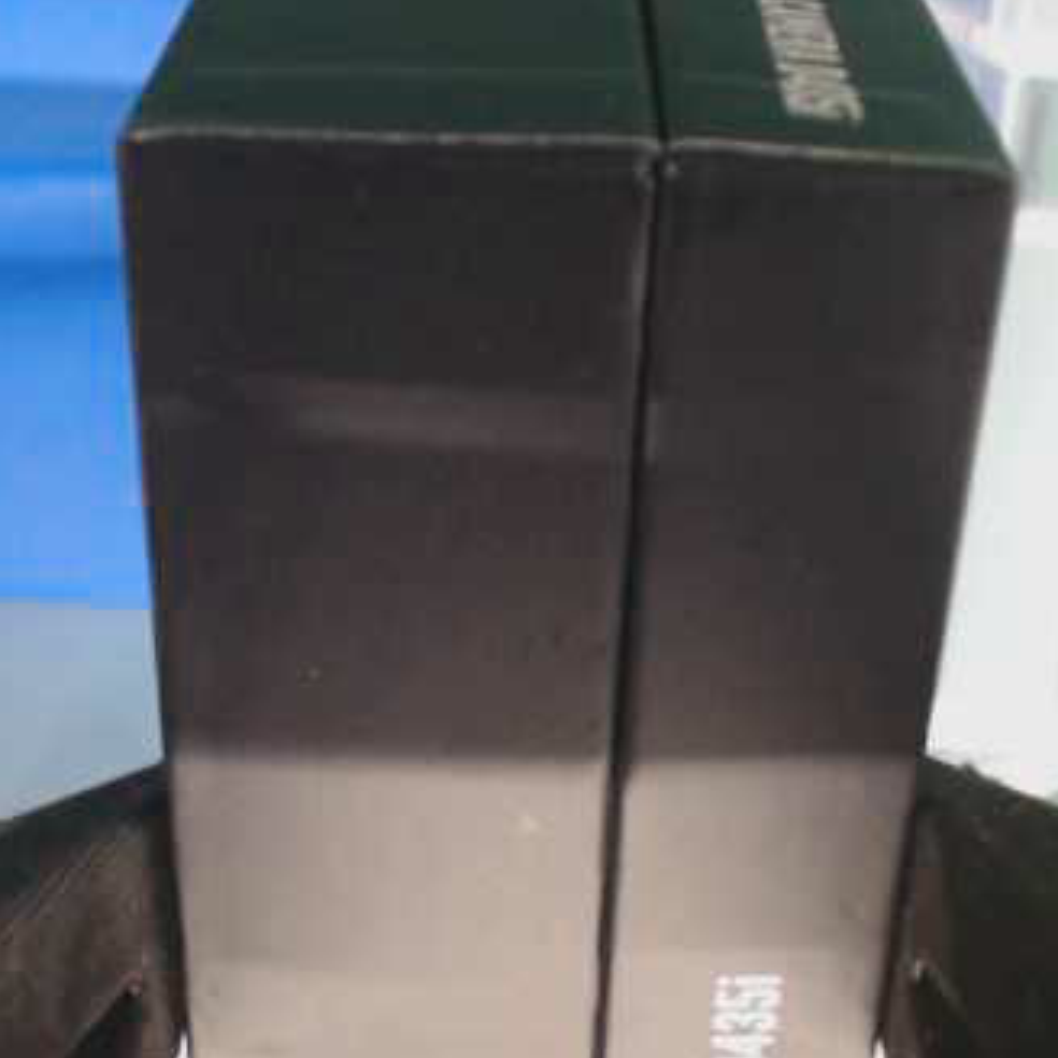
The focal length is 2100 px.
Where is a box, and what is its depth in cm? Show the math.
Location: (556, 420)
Endpoints: (162, 685), (933, 685)
Span in the image = 933 − 162 = 771 px
Actual span ≈ 5.1 cm
Distance from the camera = focal length × actual span / span in the image = 2100 × 5.1 / 771 = 13.9 cm
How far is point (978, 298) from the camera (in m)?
0.122
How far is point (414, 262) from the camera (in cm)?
12.0
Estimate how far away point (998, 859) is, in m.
0.124
